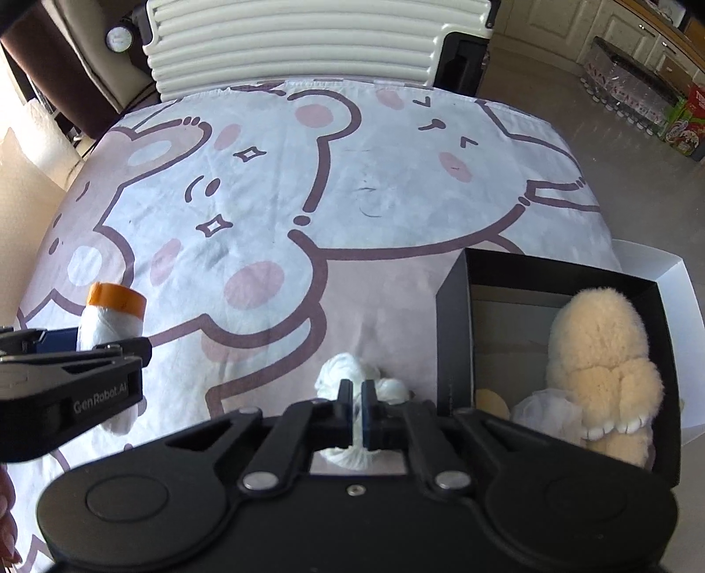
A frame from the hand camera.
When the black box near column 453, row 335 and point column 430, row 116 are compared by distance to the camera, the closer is the black box near column 453, row 335.
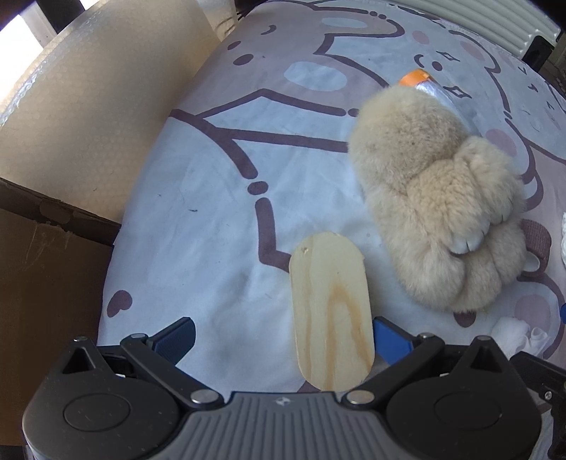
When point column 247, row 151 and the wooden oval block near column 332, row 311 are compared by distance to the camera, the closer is the wooden oval block near column 332, row 311.
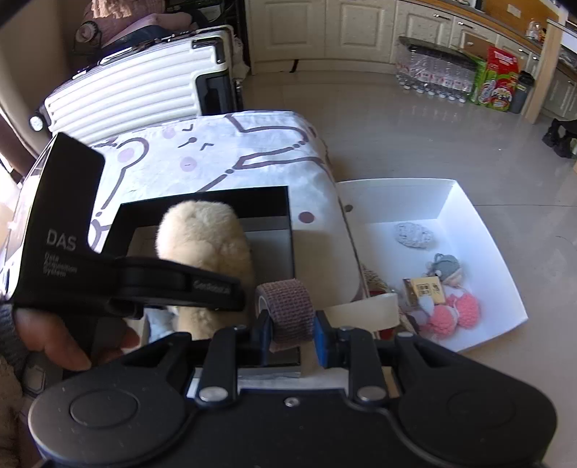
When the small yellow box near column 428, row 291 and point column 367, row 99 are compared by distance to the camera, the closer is the small yellow box near column 428, row 291.
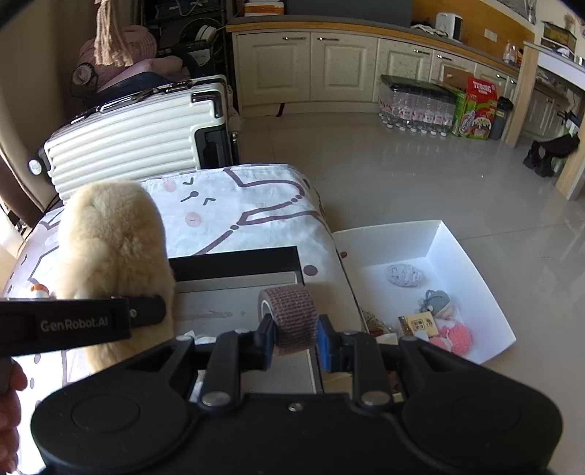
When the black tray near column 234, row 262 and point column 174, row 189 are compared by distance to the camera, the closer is the black tray near column 234, row 262.
